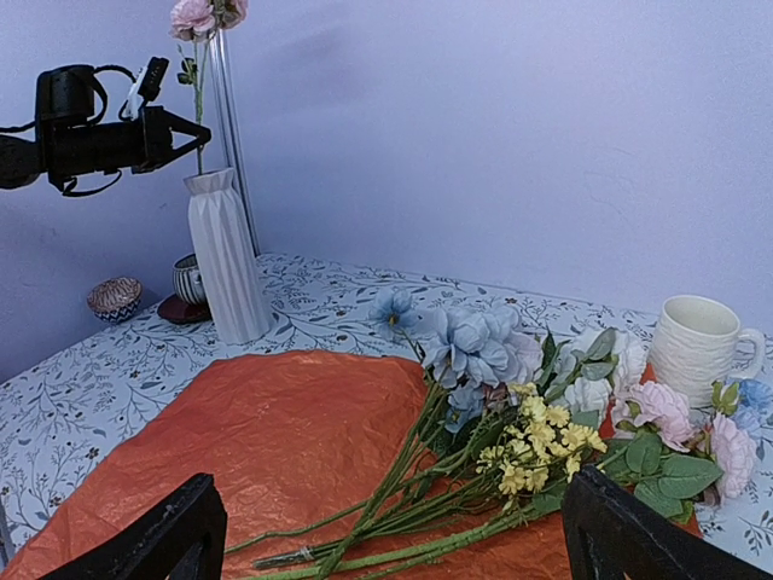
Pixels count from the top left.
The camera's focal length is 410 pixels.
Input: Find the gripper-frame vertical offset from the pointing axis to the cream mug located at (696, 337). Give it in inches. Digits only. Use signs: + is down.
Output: 3.3
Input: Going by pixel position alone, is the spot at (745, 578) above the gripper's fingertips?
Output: no
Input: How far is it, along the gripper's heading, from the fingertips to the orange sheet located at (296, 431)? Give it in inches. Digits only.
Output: 8.2
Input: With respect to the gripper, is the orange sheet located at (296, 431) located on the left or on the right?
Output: left
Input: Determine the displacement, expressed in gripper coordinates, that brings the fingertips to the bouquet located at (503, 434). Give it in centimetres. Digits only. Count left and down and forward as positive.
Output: [-8.3, 12.8, 14.5]
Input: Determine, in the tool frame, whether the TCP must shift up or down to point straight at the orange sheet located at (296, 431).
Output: down
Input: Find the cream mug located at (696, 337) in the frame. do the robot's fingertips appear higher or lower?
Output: lower
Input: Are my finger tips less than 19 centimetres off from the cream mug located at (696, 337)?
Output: no
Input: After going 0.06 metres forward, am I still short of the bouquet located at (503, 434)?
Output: yes
